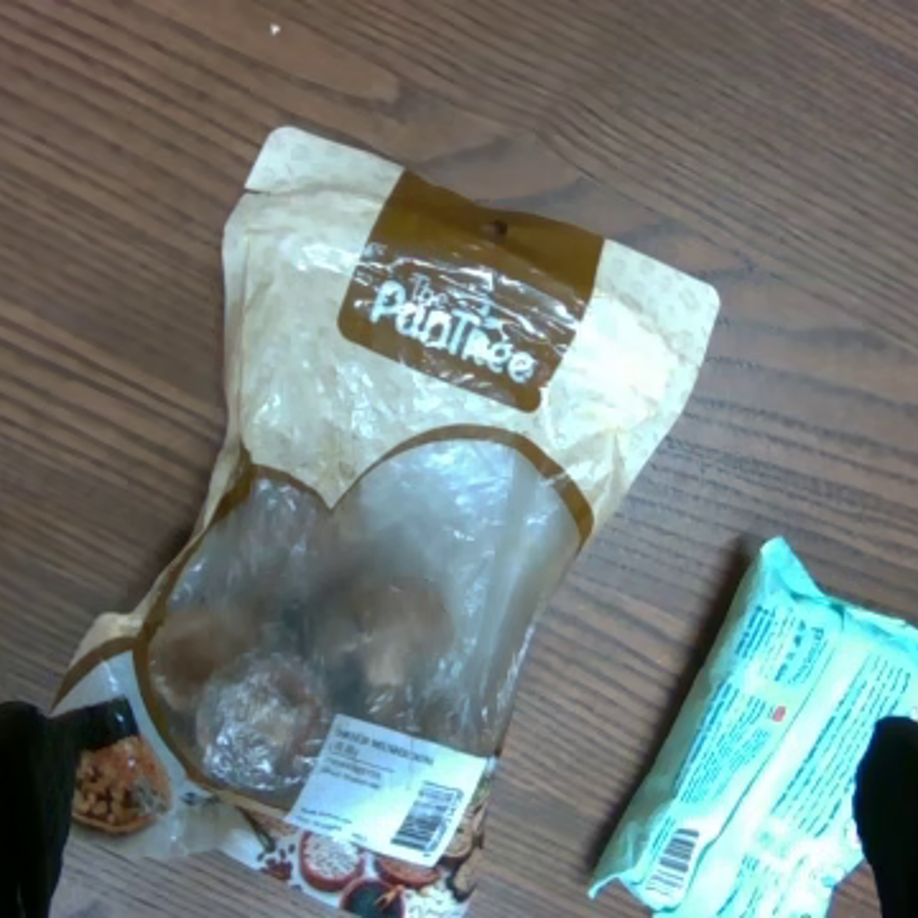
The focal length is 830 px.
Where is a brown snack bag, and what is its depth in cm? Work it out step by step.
Location: (467, 345)
Opposite edges: (258, 868), (493, 213)
Size in pixels = √((493 - 258)² + (868 - 213)²) = 696 px
Real size ≈ 20.9 cm
Depth = focal length × real size / size in pixels = 830 × 20.9 / 696 = 24.9 cm
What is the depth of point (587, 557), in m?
0.277
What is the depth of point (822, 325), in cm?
28.3
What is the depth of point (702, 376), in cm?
28.0
